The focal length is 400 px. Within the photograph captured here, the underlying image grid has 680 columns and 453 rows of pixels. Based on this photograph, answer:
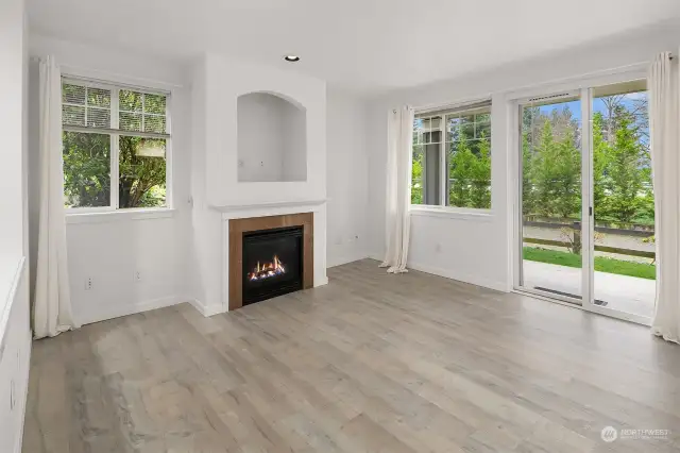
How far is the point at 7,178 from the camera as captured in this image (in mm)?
2451

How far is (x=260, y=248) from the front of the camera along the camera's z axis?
4578mm

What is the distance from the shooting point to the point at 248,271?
14.7 feet

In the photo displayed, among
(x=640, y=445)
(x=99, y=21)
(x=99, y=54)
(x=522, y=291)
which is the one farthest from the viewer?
(x=522, y=291)

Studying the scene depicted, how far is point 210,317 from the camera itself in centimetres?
407

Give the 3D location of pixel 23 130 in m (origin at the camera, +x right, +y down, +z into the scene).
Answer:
(-2.12, -0.64, 2.65)

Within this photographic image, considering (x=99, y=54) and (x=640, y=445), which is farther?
(x=99, y=54)

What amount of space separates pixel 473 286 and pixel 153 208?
157 inches

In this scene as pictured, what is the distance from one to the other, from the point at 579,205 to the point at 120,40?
488cm

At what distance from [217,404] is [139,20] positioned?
117 inches

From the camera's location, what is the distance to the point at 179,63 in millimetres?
4281

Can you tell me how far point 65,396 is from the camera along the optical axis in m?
2.57

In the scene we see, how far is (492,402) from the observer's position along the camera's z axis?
2.48m

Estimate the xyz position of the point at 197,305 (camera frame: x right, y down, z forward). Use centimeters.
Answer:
(-156, 86, 431)

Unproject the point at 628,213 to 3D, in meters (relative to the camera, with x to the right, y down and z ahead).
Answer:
(2.88, -0.13, 3.96)

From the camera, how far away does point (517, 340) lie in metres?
3.43

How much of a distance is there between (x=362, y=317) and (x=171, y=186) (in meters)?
2.55

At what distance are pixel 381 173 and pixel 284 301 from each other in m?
2.88

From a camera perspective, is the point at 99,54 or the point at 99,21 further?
the point at 99,54

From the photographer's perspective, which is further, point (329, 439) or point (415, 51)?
point (415, 51)

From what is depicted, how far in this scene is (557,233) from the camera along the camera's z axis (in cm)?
450

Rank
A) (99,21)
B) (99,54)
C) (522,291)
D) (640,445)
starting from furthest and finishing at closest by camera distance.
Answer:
(522,291), (99,54), (99,21), (640,445)

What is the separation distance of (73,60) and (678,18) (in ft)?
17.2
